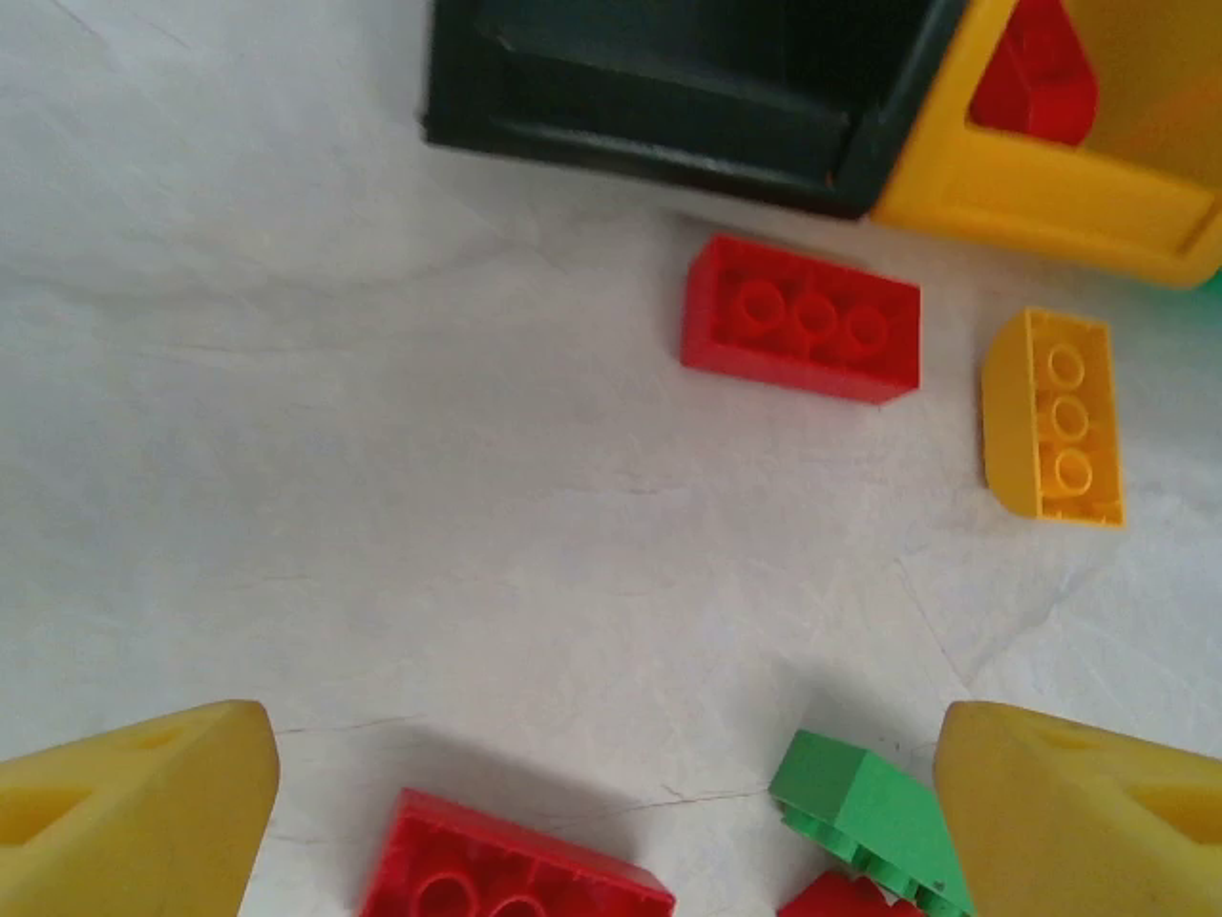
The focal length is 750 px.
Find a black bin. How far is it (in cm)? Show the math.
Location: (760, 100)
Endpoints: (426, 108), (919, 108)
Span in the image = 919 - 426 = 493 px
True span ≈ 12.1 cm
Depth = focal length × true span / span in the image = 750 × 12.1 / 493 = 18.4 cm
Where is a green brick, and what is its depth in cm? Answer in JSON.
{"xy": [854, 803], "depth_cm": 17.0}
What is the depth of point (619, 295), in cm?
21.2
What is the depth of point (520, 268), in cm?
20.5
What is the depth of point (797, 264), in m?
0.205
